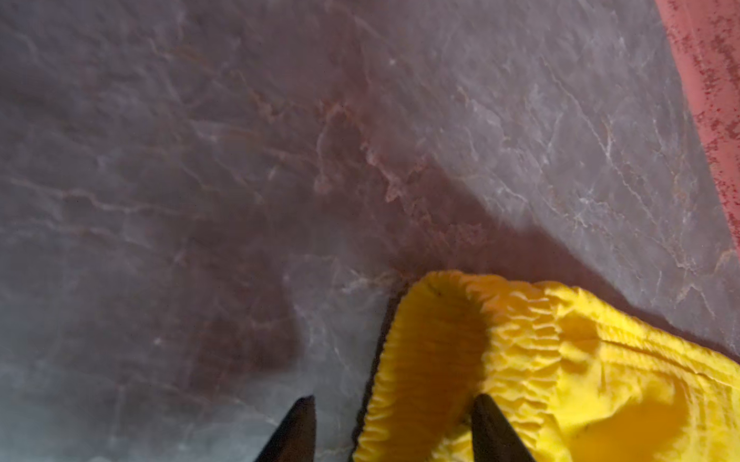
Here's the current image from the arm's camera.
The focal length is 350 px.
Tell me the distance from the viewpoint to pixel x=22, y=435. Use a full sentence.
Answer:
The camera is separated from pixel x=22, y=435 by 8.5 cm.
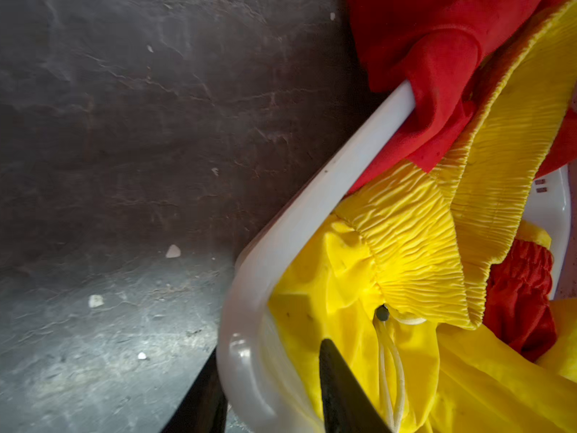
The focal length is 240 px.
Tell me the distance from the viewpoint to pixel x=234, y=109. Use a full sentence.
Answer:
The camera is separated from pixel x=234, y=109 by 17.9 cm.
